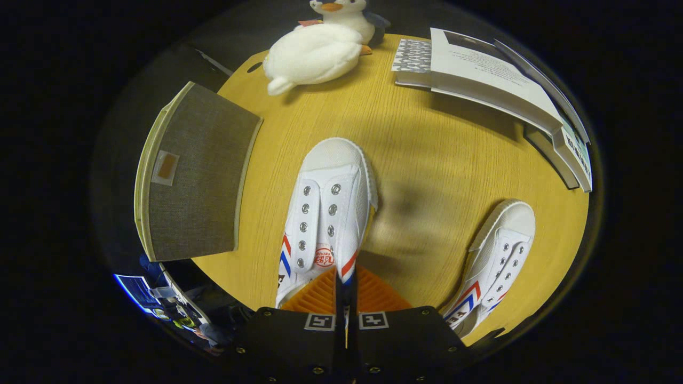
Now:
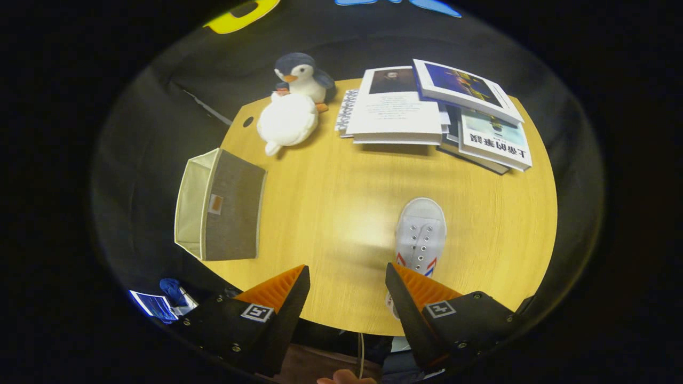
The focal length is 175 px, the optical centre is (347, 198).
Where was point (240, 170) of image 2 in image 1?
[216, 113]
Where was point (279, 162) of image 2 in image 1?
[286, 108]
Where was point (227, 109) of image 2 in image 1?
[234, 60]
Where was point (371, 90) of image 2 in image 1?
[451, 42]
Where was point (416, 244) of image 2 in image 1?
[502, 270]
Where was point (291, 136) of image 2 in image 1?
[316, 68]
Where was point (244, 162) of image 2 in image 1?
[227, 103]
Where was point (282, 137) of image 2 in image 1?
[300, 68]
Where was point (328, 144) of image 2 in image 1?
[373, 90]
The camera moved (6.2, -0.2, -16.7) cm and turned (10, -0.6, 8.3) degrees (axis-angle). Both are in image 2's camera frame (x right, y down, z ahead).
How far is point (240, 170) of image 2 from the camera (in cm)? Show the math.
Match in image 1: (216, 113)
Lens distortion: too large to triangulate
Depth by eye ~ 35.5 cm
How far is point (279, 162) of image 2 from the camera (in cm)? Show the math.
Match in image 1: (286, 108)
Lens distortion: too large to triangulate
Depth by eye ~ 44.1 cm
